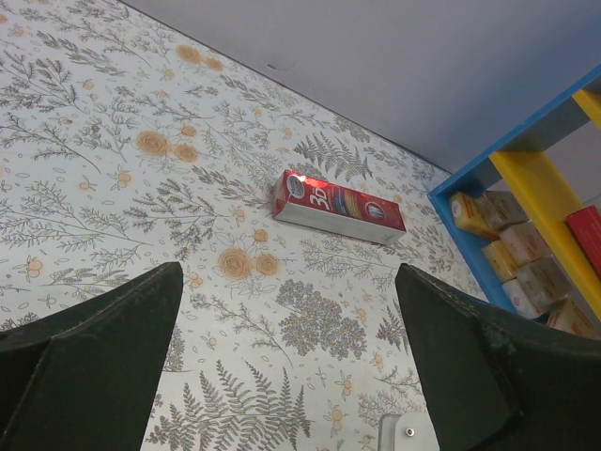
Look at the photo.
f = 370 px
<question>how far is the hand from the red carton at (x=312, y=202) at the finger tips</question>
<answer>338 mm</answer>
